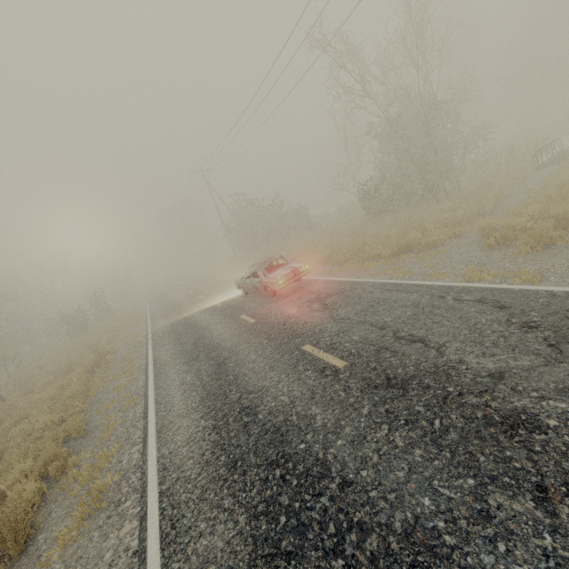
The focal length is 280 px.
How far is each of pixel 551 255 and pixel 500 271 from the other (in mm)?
1077

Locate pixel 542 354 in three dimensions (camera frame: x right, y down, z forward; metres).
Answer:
(3.39, 0.92, 3.73)

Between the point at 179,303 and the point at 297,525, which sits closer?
the point at 297,525

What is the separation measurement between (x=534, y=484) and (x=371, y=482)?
1.43 metres

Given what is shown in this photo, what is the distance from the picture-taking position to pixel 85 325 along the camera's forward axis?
2802 cm

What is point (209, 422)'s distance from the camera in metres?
5.38

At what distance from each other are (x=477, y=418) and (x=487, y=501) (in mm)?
941

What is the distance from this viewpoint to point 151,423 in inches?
250

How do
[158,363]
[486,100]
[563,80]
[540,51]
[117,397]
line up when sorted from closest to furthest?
[117,397] → [158,363] → [563,80] → [540,51] → [486,100]

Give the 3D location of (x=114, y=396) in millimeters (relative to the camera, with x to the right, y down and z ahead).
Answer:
(-5587, 3661, 9336)

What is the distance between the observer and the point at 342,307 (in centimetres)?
791

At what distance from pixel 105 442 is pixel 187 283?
2717 cm

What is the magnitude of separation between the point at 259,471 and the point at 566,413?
11.7 ft

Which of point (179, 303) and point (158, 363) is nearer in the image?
point (158, 363)

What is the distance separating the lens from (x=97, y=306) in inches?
1189

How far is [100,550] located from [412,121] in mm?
20795

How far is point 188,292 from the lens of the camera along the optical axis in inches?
947

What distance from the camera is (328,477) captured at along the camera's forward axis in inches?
131

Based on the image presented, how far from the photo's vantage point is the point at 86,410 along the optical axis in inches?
358

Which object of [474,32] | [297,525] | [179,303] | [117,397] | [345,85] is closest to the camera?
[297,525]

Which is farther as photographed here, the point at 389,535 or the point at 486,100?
the point at 486,100
